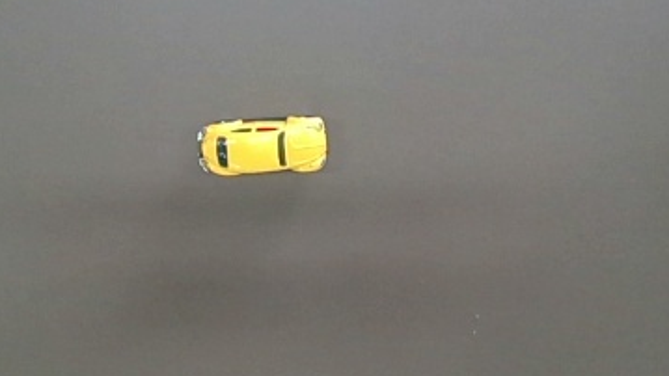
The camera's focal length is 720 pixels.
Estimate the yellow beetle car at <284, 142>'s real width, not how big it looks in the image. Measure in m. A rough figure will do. Close to 0.04 meters.
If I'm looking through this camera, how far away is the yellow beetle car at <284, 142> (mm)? Maybe 600 millimeters.
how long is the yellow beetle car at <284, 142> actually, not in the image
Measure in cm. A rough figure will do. Probably 11 centimeters.
